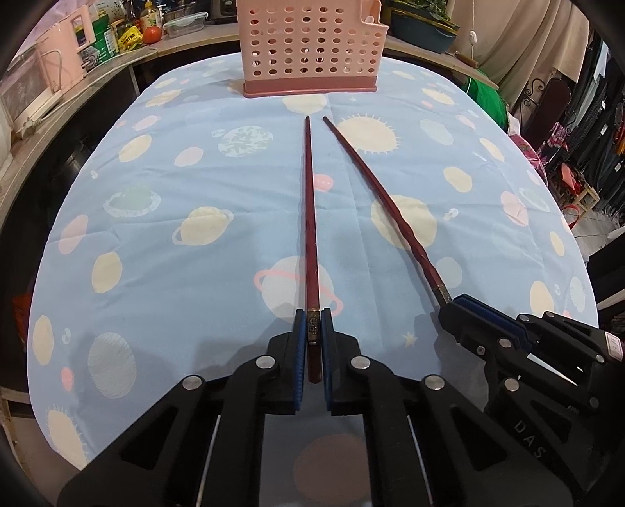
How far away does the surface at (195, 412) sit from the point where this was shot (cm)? That's 5.4 cm.
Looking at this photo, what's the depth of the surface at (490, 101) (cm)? Its depth is about 60.0 cm.
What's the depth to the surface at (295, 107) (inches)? Maybe 9.3 in.
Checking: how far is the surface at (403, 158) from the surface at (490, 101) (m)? 0.881 m
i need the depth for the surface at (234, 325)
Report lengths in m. I'd estimate 0.128 m.
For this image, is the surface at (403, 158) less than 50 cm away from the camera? yes
